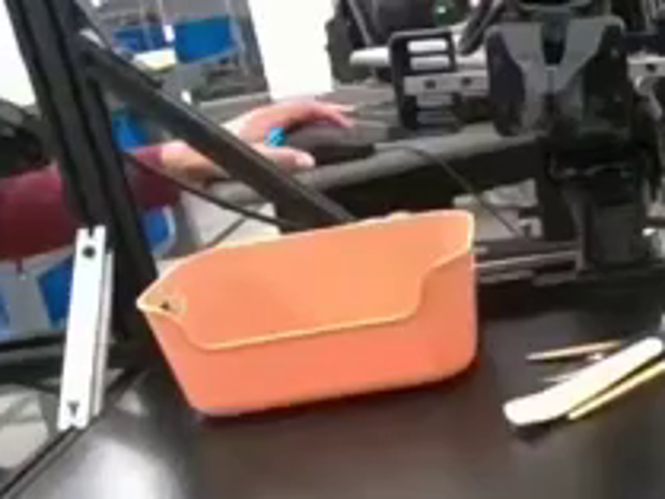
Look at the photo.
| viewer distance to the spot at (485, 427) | 0.525 m |
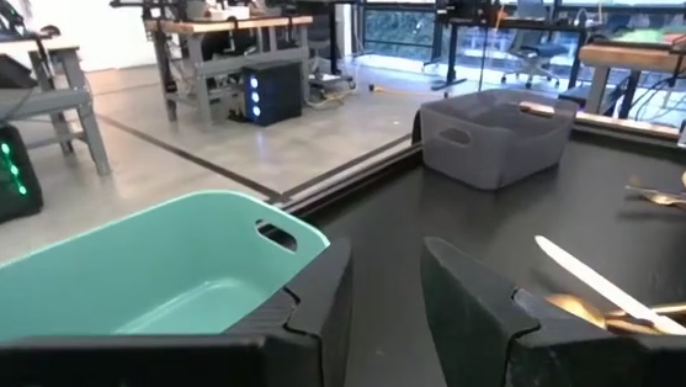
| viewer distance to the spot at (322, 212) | 0.441 m |
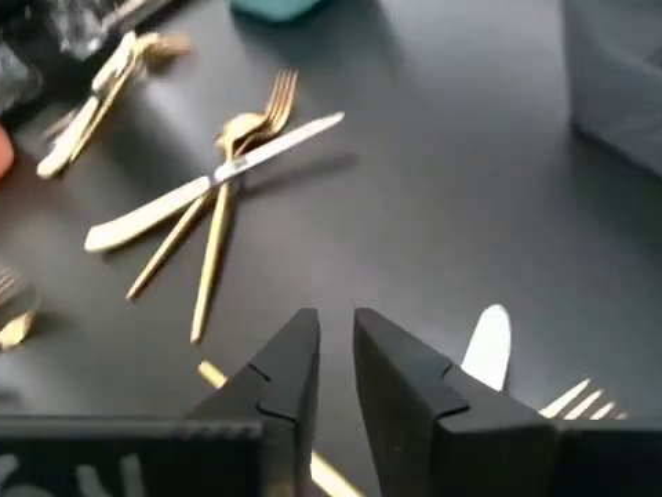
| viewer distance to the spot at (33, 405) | 0.266 m |
